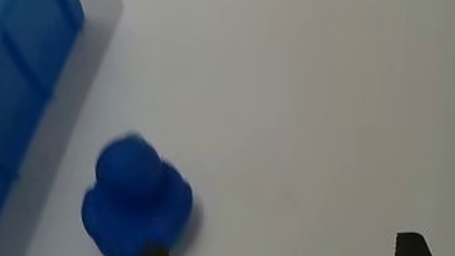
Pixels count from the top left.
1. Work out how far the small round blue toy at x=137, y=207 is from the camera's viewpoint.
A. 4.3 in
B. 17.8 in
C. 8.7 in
C
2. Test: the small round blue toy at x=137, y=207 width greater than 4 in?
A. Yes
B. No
B
